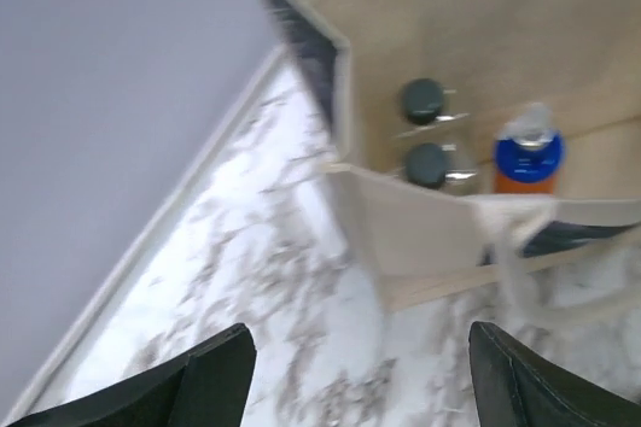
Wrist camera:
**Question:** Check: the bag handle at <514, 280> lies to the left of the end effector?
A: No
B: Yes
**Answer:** A

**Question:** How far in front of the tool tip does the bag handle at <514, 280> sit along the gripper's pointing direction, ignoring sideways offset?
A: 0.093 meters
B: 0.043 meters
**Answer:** A

